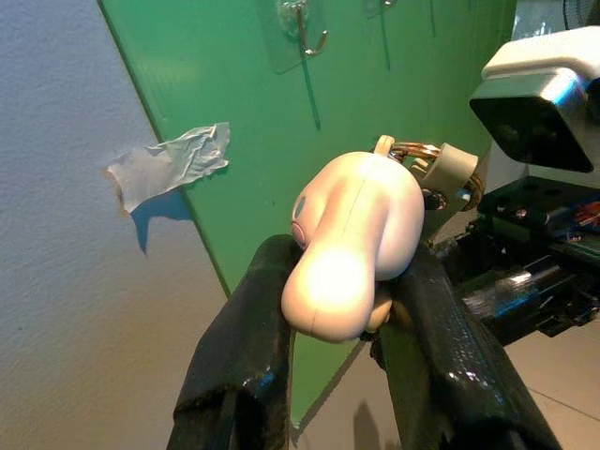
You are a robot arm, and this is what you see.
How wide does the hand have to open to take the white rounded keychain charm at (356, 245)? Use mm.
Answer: Close to 26 mm.
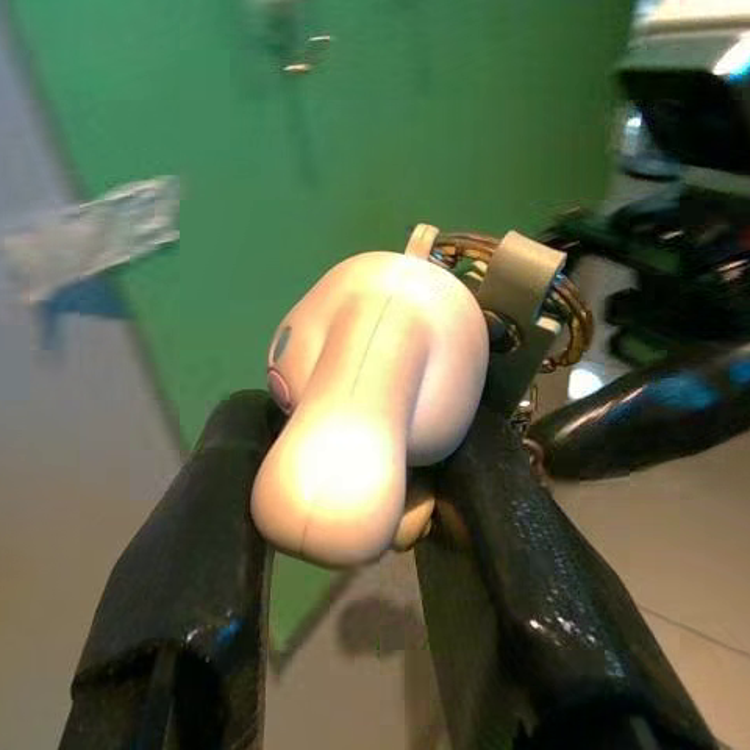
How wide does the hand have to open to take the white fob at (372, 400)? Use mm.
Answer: Close to 26 mm.
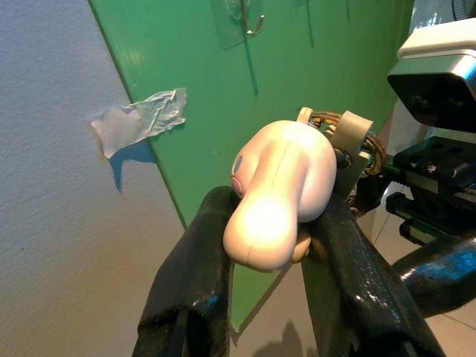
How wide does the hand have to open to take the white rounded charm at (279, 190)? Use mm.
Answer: Close to 25 mm.
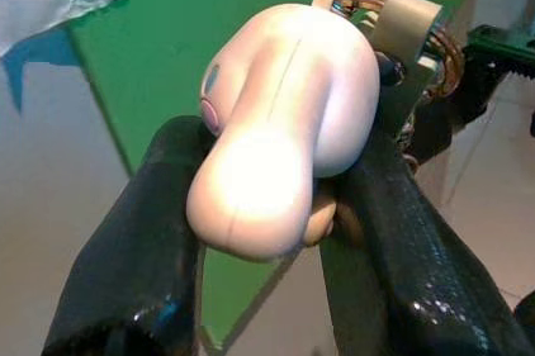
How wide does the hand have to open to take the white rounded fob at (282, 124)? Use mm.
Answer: Close to 25 mm.
